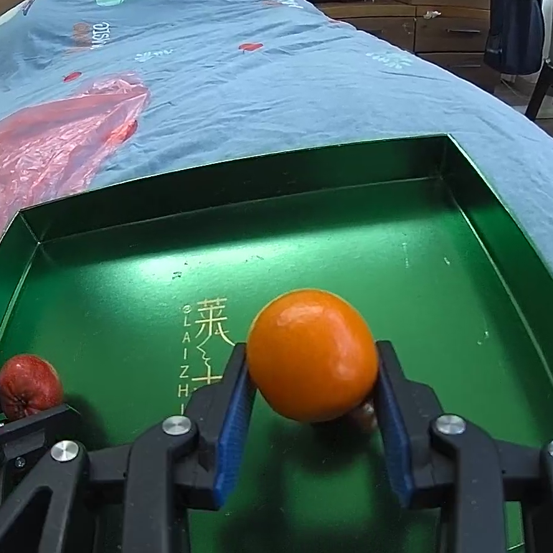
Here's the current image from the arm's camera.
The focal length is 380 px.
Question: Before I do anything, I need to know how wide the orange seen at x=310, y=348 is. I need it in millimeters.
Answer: 35

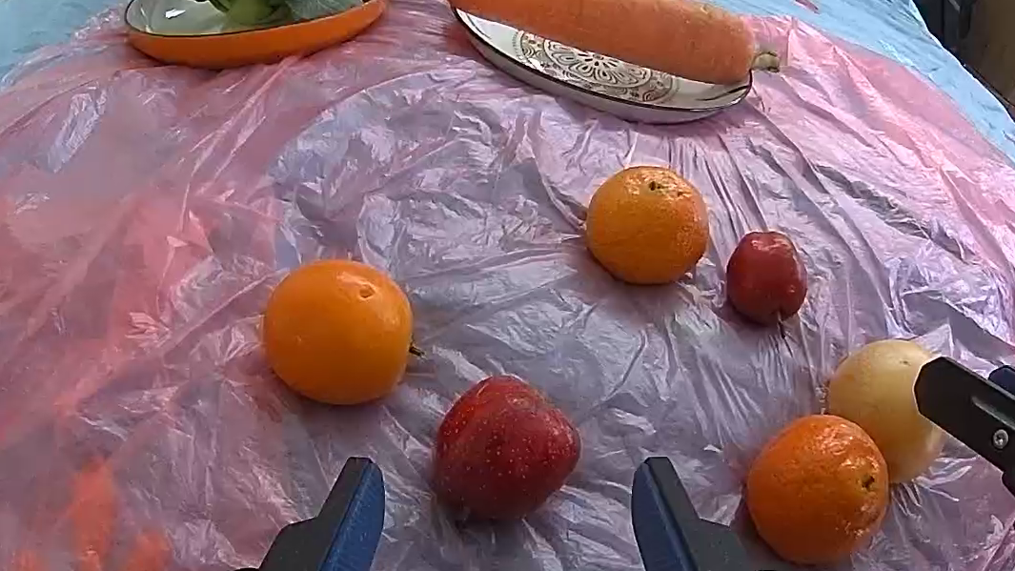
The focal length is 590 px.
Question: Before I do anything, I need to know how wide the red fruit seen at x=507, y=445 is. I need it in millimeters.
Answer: 36

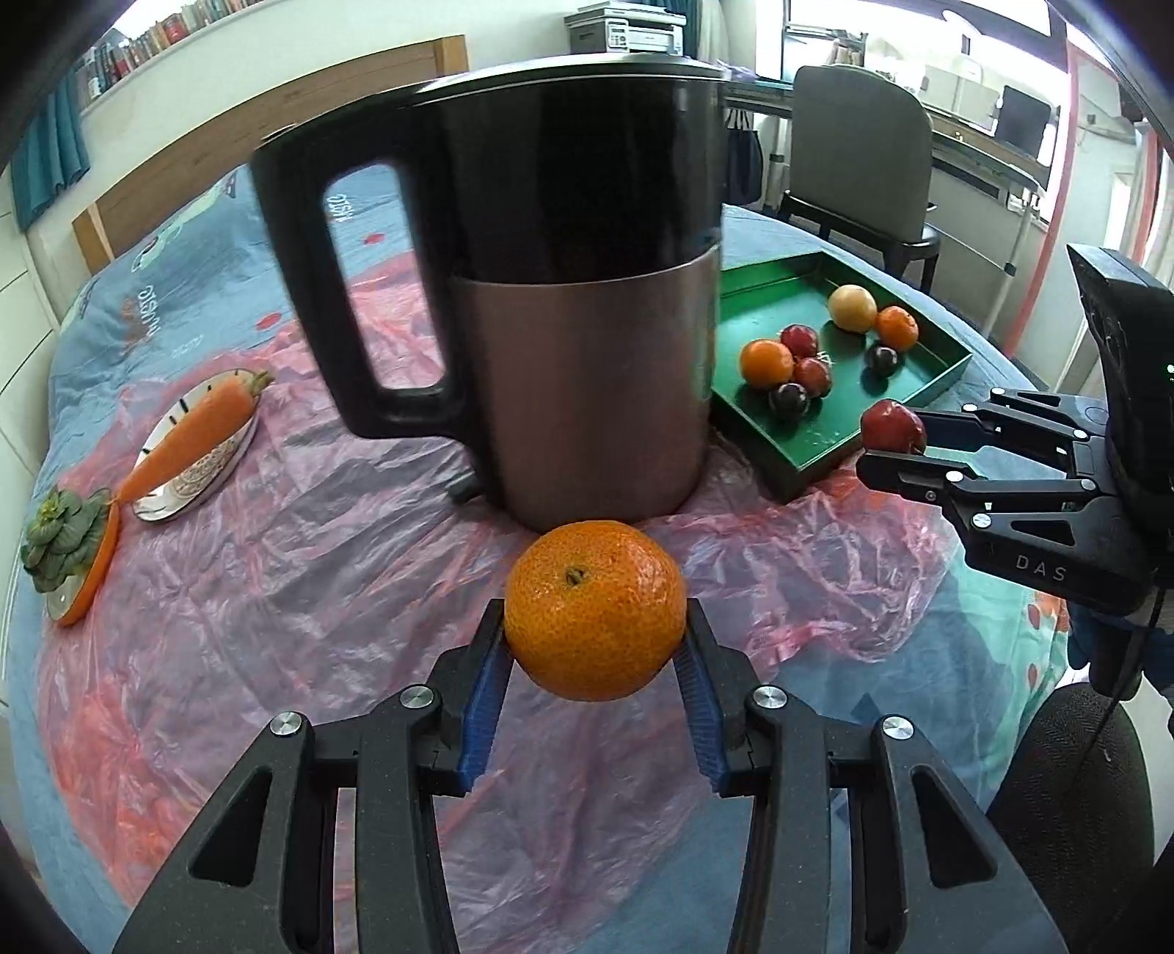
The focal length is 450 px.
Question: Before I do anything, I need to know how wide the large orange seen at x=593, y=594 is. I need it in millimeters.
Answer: 42

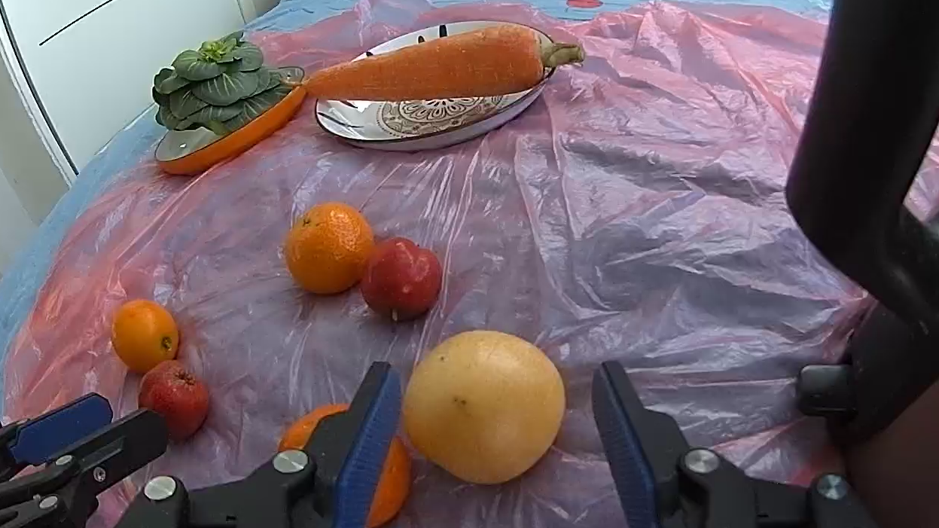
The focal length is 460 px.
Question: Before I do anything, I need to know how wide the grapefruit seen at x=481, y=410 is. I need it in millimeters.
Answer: 49

